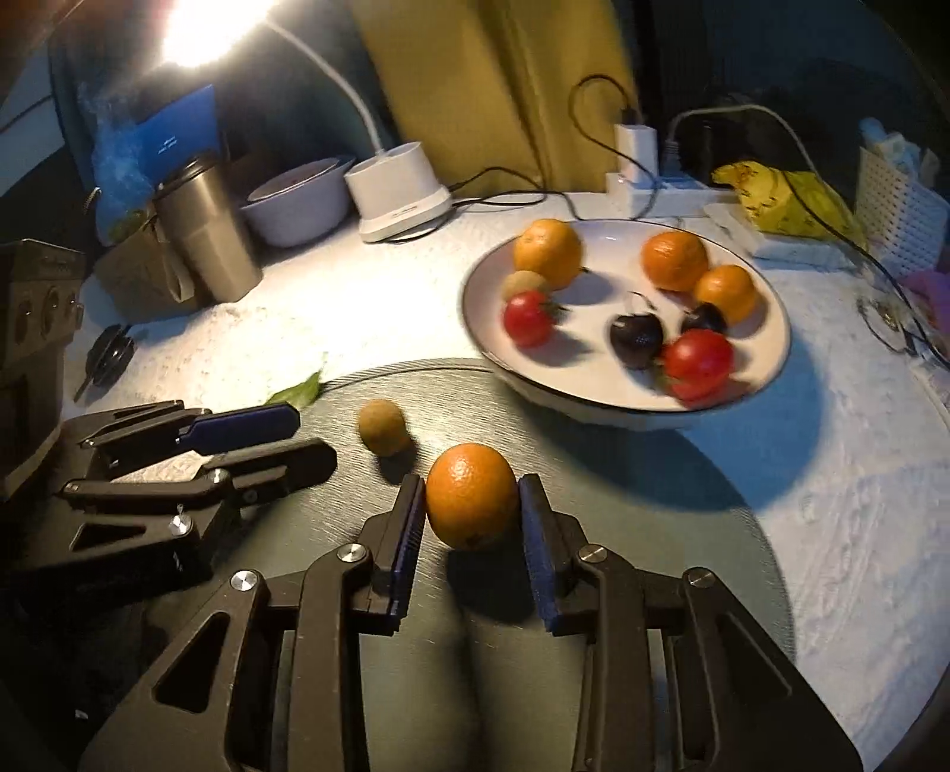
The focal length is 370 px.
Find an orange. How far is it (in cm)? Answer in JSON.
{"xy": [469, 486], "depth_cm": 10.5}
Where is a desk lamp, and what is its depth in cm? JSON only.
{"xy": [397, 191], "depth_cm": 34.7}
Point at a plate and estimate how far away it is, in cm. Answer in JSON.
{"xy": [575, 376], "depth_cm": 16.5}
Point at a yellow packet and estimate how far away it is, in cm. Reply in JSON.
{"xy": [760, 205], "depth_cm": 19.6}
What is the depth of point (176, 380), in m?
0.259
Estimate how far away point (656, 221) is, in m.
0.274
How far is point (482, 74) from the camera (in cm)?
25.6
